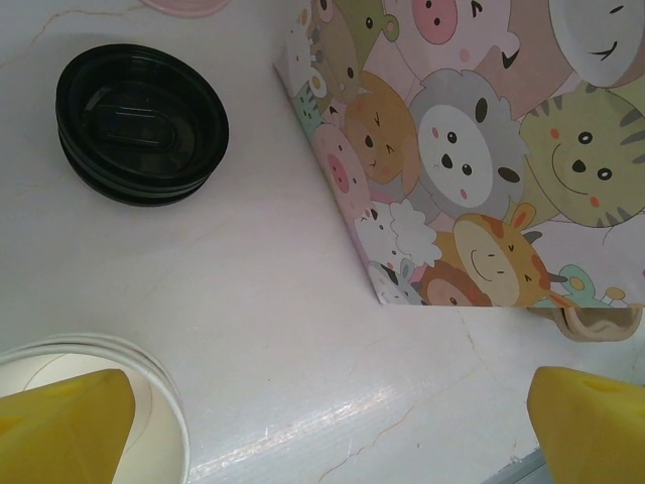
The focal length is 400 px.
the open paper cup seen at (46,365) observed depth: 0.21 metres
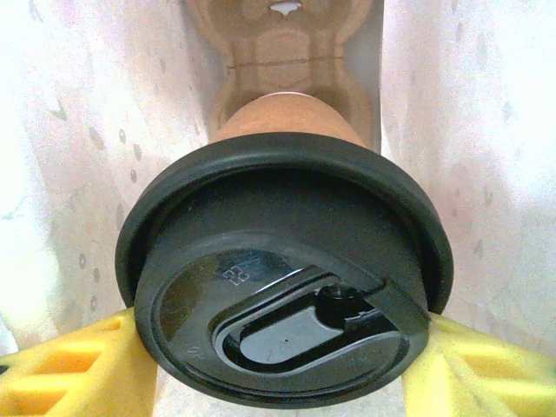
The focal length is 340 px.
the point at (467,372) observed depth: 0.06 metres
